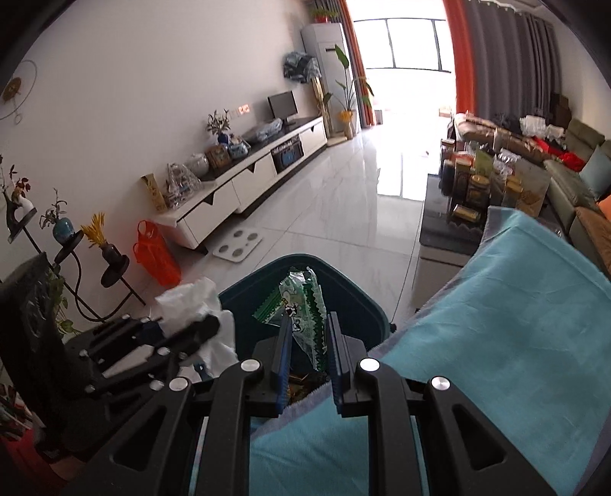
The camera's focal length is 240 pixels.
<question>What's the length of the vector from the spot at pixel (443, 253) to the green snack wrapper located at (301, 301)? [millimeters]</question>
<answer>About 627 mm</answer>
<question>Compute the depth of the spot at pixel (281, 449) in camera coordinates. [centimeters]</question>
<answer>About 11.3 cm</answer>
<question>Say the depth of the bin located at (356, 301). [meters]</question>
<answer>About 0.255 m</answer>
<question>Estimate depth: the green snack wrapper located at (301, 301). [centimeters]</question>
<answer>About 12.5 cm</answer>
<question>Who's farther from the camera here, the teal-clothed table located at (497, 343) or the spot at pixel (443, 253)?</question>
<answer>The spot at pixel (443, 253)</answer>
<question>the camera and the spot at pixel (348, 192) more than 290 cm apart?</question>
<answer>No</answer>
